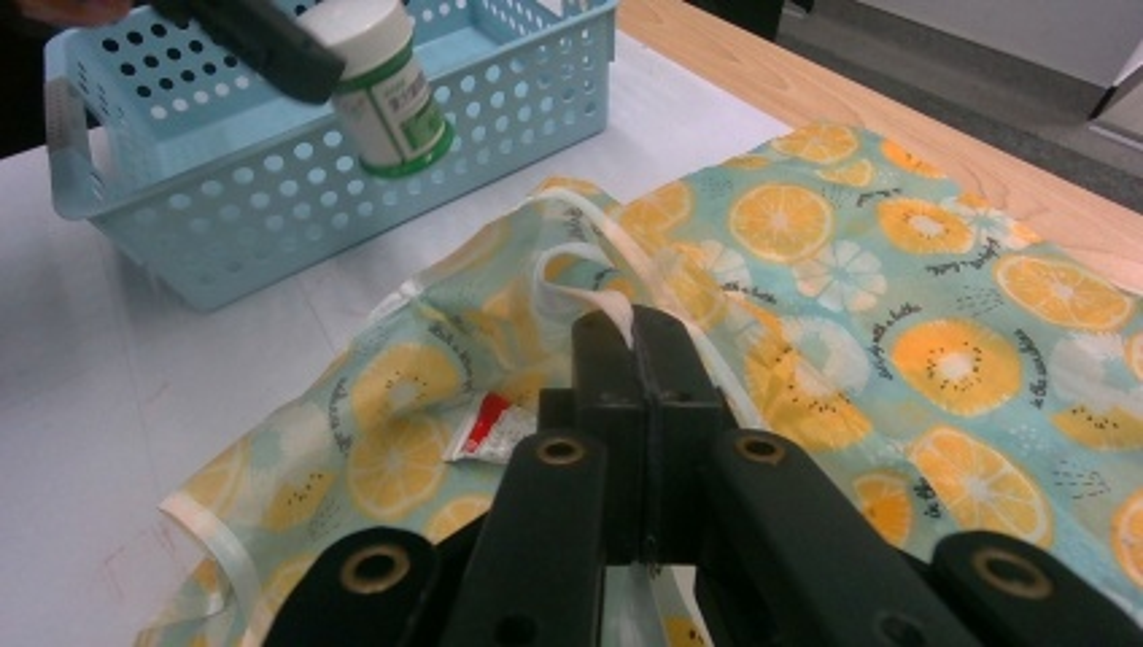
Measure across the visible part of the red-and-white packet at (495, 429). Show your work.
Physical size: about 2.6 cm
Endpoints: (479, 459), (510, 403)
Size in pixels = sqrt((510 - 479)^2 + (459 - 403)^2) = 64 px
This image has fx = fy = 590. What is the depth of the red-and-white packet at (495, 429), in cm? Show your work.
Distance from the camera = focal length * physical size / size in pixels = 590 * 2.6 / 64 = 24.0 cm
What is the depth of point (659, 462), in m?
0.081
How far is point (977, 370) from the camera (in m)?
0.245
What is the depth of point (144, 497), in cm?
25.4
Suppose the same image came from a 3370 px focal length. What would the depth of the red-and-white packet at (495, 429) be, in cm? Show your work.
Distance from the camera = focal length * physical size / size in pixels = 3370 * 2.6 / 64 = 136.9 cm
